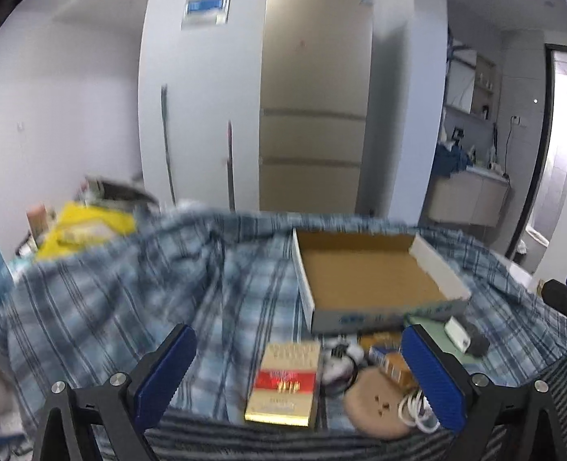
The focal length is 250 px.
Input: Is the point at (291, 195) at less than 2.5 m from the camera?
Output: Yep.
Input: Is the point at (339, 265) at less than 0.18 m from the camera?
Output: Nope.
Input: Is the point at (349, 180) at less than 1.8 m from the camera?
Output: Yep.
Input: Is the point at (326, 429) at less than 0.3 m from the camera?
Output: Yep.
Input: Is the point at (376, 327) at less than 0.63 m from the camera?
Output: Yep.
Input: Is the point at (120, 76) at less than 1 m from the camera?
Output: Nope.
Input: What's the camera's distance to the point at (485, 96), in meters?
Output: Its depth is about 1.37 m.
